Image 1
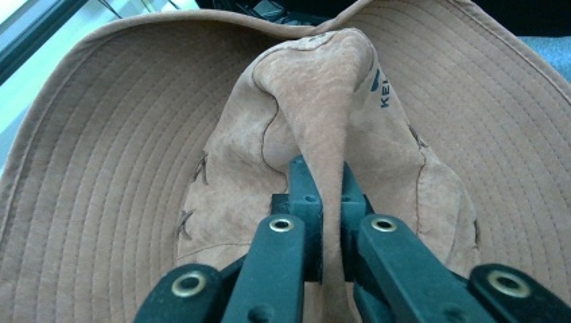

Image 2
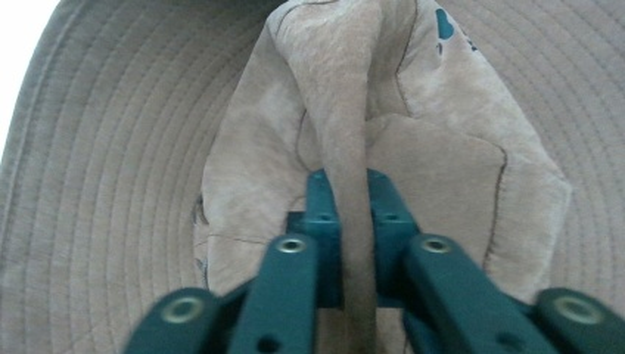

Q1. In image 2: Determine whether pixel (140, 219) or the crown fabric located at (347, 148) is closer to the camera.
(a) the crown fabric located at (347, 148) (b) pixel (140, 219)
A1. (a) the crown fabric located at (347, 148)

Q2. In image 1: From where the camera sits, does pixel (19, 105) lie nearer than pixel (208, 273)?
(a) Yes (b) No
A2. (b) No

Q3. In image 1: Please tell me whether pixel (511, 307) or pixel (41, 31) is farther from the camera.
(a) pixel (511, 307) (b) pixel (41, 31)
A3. (b) pixel (41, 31)

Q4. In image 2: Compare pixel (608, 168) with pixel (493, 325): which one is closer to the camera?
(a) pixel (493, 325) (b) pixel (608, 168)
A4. (a) pixel (493, 325)

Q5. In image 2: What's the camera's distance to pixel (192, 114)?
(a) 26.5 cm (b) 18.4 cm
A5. (b) 18.4 cm

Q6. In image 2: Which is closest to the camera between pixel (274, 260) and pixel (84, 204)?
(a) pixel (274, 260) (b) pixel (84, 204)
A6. (a) pixel (274, 260)

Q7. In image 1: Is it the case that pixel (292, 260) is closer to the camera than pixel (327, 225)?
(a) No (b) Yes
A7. (b) Yes

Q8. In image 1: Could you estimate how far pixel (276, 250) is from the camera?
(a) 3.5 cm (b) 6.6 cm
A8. (b) 6.6 cm

